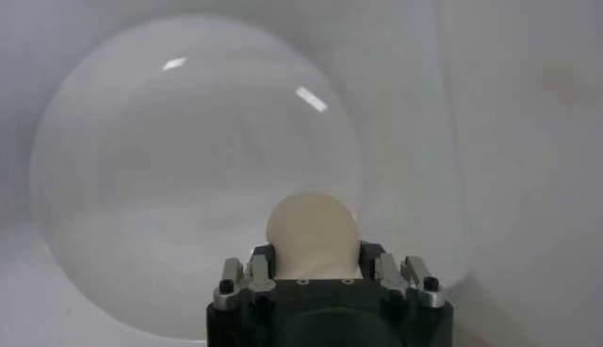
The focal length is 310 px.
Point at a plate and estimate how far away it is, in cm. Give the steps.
Pixel: (169, 169)
Edges: (61, 267), (310, 62)
Size in pixels = √((310 - 61)² + (267 - 62)²) = 323 px
True size ≈ 30.6 cm
Depth = focal length · true size / size in pixels = 310 · 30.6 / 323 = 29.4 cm
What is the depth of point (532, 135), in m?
0.379
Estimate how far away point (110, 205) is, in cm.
27.3
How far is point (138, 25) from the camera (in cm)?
27.7
